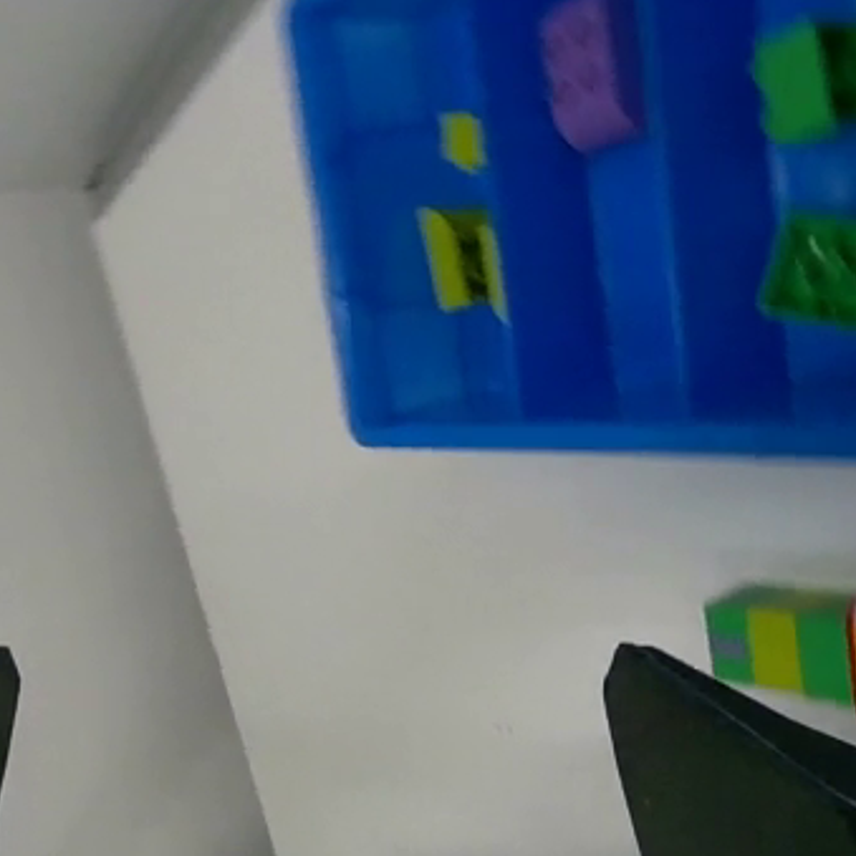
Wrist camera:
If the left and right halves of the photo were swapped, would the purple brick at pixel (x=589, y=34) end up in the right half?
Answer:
no
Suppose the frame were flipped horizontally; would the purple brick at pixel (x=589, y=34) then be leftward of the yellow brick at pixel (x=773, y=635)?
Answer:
no
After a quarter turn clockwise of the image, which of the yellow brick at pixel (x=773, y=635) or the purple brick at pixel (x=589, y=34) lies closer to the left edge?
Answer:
the yellow brick
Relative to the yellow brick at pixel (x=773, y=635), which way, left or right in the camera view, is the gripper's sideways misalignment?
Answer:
left
